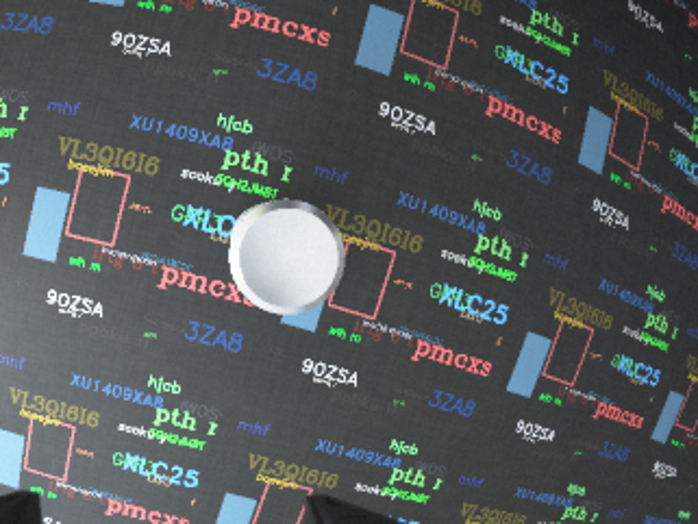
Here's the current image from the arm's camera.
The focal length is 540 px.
(1) In this image, which is closer: the point at (251, 94) or the can @ (285, 255)?
Solution: It's the can @ (285, 255).
(2) Is the point at (194, 3) in excess of 700 mm from the lens?
Solution: Nope.
(3) Which is nearer to us in this shot, the point at (196, 303) or the point at (577, 462)?
Solution: Closer: the point at (196, 303)
(4) Where along the depth axis is the point at (155, 79), counting from the camera?
Solution: 345 mm, roughly.
(5) How far from the point at (251, 94) is the can @ (285, 255)?
Solution: It comes to 169 mm.
(6) What depth would a depth sensor at the camera report for the point at (227, 220)?
Solution: It's 364 mm away.
(7) Please report the distance between the lens and the point at (440, 227).
Solution: Roughly 397 mm.
